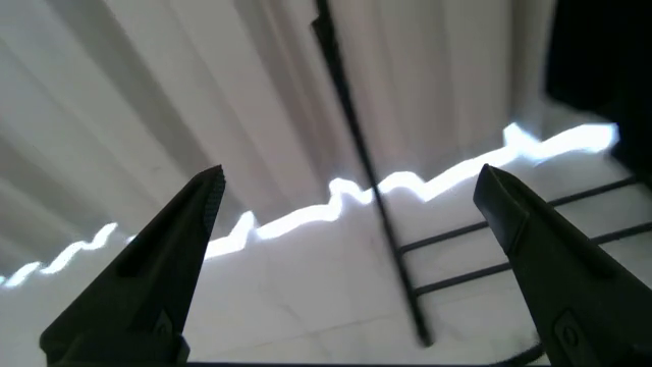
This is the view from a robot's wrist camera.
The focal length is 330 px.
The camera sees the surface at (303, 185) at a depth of 1174 millimetres.
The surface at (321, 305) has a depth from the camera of 949 millimetres.
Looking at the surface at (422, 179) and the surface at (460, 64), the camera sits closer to the surface at (460, 64).
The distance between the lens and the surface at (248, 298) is 1036 millimetres.
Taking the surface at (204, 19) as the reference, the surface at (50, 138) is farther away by 128 millimetres.
